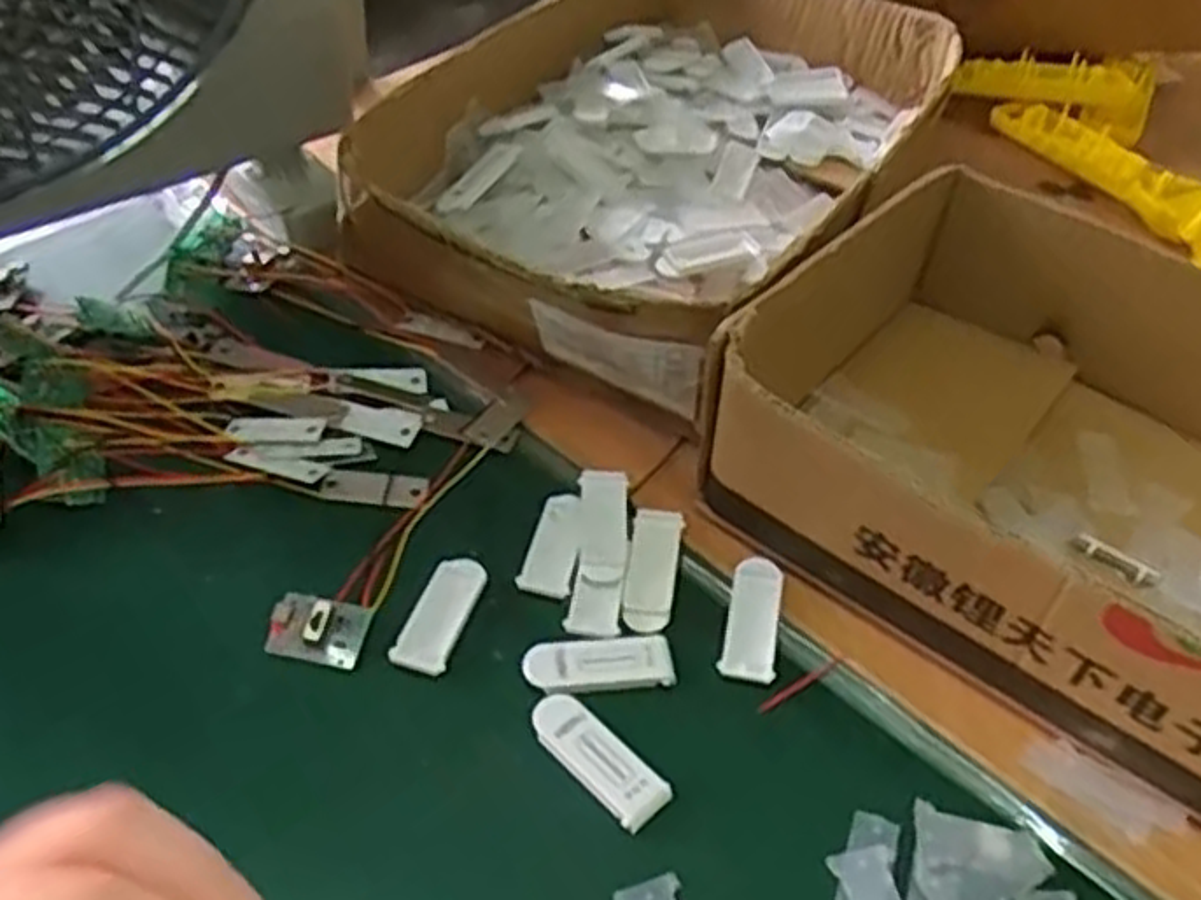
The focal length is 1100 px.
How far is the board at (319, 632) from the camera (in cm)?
42.9
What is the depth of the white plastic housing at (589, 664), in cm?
42.8
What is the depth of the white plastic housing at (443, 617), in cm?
44.2
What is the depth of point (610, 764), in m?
0.397
